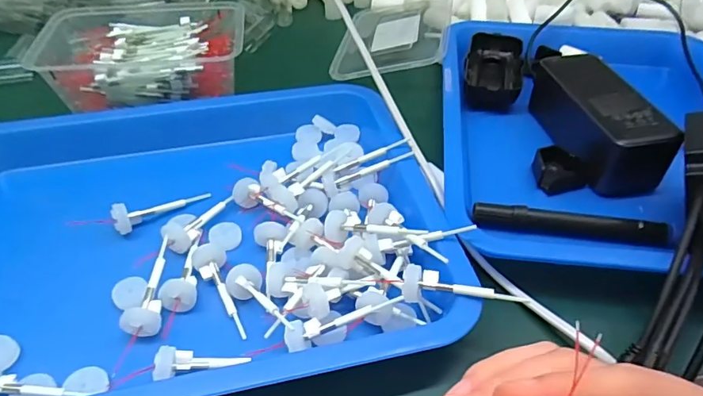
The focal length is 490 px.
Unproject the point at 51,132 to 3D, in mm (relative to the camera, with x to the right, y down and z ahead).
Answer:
(-237, -51, 396)

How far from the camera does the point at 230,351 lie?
0.869ft

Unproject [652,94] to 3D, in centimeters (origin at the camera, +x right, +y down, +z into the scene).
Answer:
(30.4, -10.4, 49.3)

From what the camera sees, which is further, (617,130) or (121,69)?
(121,69)

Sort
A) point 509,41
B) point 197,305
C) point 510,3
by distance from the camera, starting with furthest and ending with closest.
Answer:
point 510,3, point 509,41, point 197,305

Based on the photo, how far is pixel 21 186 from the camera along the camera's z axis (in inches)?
15.32

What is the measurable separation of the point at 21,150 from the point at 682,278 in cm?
45.4

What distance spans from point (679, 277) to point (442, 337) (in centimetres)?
13.1

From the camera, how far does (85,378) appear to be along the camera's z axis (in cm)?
25.3

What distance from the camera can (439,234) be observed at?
11.31 inches

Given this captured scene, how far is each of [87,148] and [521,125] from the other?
0.38m

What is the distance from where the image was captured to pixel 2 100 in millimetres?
488

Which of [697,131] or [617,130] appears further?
[617,130]

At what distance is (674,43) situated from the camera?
1.608 ft

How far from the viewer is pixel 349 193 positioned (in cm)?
34.6

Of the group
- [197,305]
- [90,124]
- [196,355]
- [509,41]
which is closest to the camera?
[196,355]

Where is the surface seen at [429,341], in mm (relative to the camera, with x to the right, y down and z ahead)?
(41, 74, 248)

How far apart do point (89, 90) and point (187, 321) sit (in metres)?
0.25

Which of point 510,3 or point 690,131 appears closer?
point 690,131

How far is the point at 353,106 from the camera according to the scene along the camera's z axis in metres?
0.42

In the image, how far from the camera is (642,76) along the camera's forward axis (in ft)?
1.64

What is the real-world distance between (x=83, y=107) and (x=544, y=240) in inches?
15.14

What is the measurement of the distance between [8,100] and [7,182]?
0.496 ft
